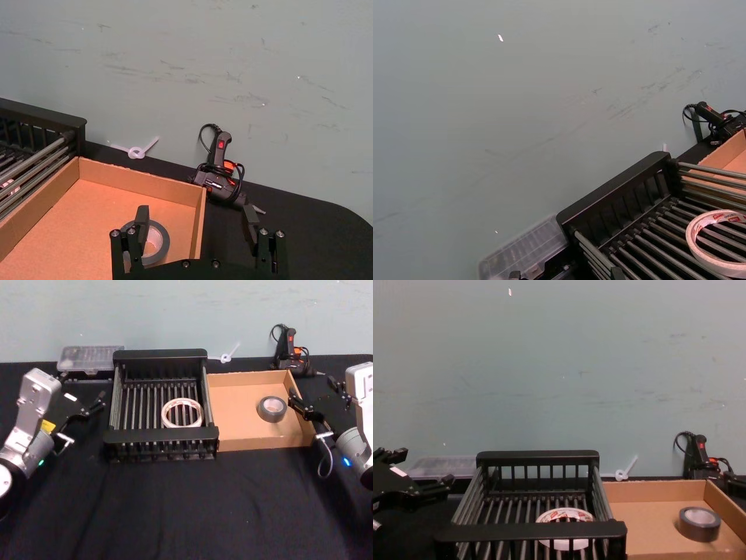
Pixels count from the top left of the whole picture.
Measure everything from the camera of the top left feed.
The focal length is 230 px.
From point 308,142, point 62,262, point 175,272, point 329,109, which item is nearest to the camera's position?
point 175,272

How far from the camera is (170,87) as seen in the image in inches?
14.96

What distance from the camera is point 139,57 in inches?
14.54

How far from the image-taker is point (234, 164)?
37.3cm

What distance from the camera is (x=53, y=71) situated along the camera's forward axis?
41.6 centimetres

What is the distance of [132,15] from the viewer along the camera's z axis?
345 millimetres

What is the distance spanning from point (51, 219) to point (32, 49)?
309mm

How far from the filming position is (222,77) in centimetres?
35.6

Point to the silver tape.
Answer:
[149, 242]

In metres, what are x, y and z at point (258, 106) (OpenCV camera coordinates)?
(0.112, -0.059, 0.365)

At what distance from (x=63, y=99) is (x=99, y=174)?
0.623ft

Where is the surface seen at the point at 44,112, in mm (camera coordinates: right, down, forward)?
(-219, -47, 347)

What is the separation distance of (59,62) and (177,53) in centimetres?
22.1

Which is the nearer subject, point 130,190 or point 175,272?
point 175,272

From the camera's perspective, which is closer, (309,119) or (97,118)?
(309,119)

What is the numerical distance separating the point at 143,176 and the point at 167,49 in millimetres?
198

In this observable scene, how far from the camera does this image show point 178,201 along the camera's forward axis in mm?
347

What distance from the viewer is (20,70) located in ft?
1.416
